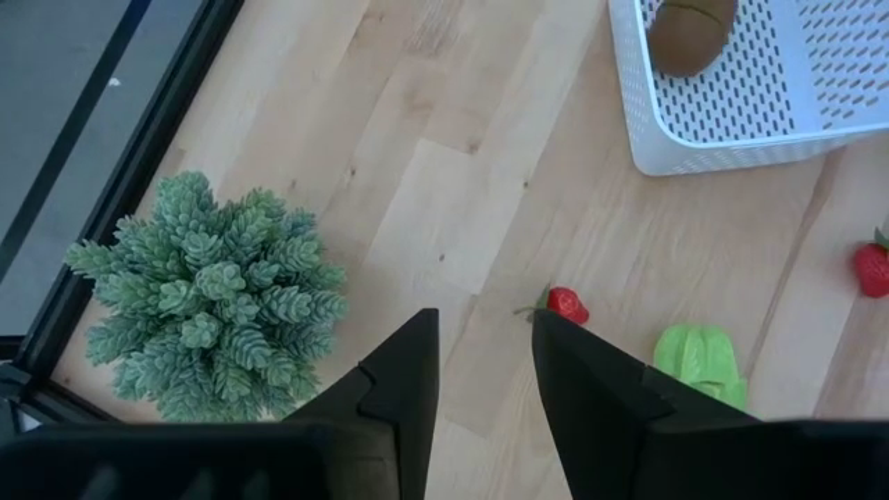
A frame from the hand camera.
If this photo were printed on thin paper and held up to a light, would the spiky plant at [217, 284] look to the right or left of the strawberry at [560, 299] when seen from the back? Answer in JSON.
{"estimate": "right"}
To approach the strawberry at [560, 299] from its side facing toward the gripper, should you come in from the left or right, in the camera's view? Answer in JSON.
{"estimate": "left"}
